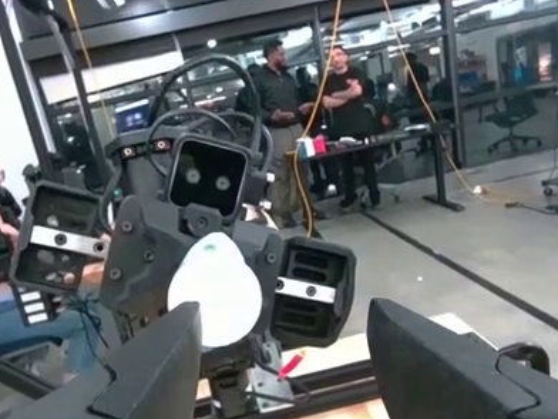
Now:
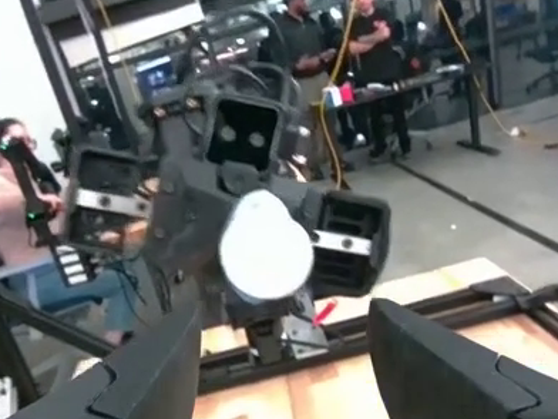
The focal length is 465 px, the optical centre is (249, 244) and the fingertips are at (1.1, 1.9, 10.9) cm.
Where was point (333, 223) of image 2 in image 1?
[298, 270]
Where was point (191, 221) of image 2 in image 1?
[149, 262]
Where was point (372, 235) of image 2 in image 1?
[336, 283]
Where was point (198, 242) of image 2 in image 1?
[154, 284]
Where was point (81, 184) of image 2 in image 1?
[36, 221]
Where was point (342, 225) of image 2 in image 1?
[306, 273]
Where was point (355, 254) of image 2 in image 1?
[318, 302]
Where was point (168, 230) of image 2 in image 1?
[125, 270]
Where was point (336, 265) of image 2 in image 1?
[300, 313]
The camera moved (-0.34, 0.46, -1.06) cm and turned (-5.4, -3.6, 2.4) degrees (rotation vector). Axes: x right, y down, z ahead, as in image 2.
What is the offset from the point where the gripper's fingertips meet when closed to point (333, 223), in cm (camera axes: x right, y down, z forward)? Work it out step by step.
Same point in image 1: (298, 270)
Lens distortion: small
With the camera's turn undone = (298, 270) rotated by (5.4, 3.6, -2.4) degrees = (328, 223)
Parallax in x = 328 − 333 = -5 px, too small to triangulate
Depth ≈ 27.9 cm
Right of the camera = (x − centre x) × depth ÷ focal length = (333 − 249) × 27.9 ÷ 465 = 5.0 cm
Down from the camera = (y − centre y) × depth ÷ focal length = (223 − 244) × 27.9 ÷ 465 = -1.3 cm
Offset = (right, down, depth) − fingertips = (5.0, -1.3, 27.9) − (1.1, 1.9, 10.9) = (3.9, -3.2, 17.0) cm
Between the fingers? no
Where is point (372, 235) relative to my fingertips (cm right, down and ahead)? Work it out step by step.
Same point in image 1: (336, 283)
Lens distortion: small
With the camera's turn undone = (336, 283) rotated by (5.4, 3.6, -2.4) degrees = (367, 235)
Parallax in x = 367 − 372 = -5 px, too small to triangulate
Depth ≈ 27.9 cm
Right of the camera = (x − centre x) × depth ÷ focal length = (372 − 249) × 27.9 ÷ 465 = 7.4 cm
Down from the camera = (y − centre y) × depth ÷ focal length = (235 − 244) × 27.9 ÷ 465 = -0.5 cm
Offset = (right, down, depth) − fingertips = (7.4, -0.5, 27.9) − (1.1, 1.9, 10.9) = (6.3, -2.4, 17.0) cm
Between the fingers? no
